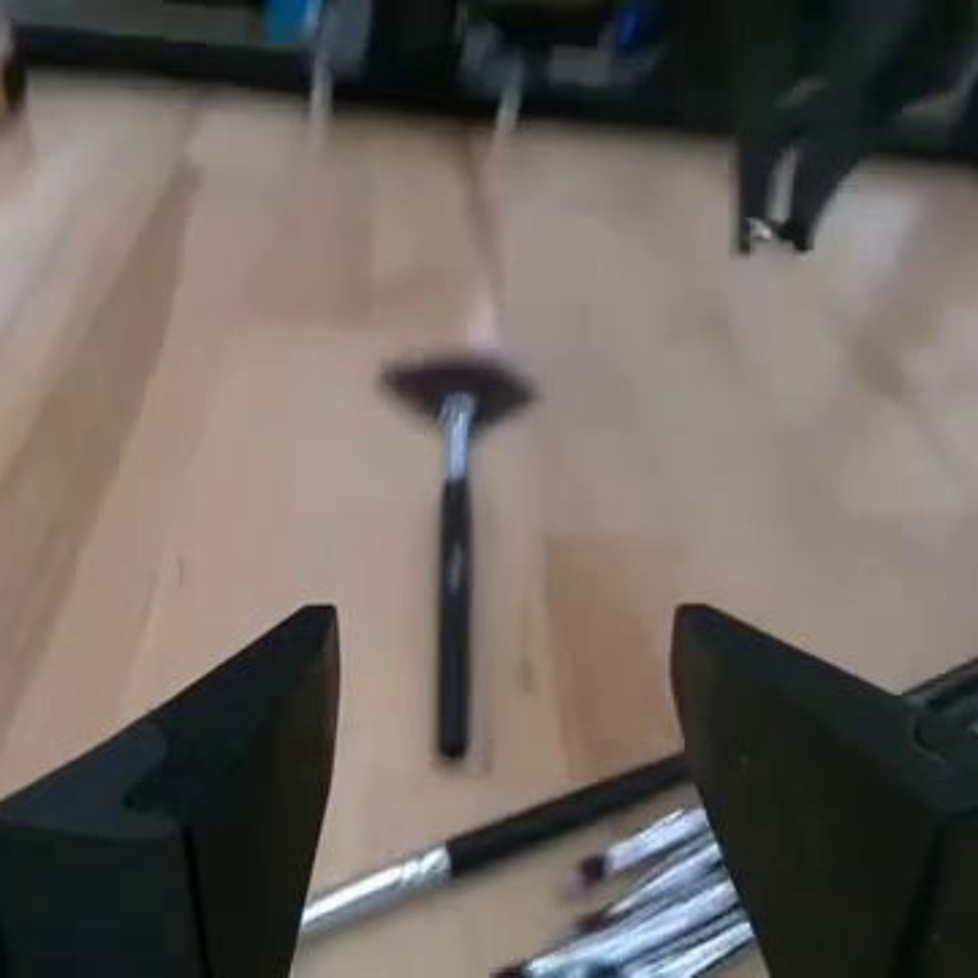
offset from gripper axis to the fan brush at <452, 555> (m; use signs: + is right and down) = -0.01, 0.03
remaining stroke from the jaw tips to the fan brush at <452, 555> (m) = 0.10
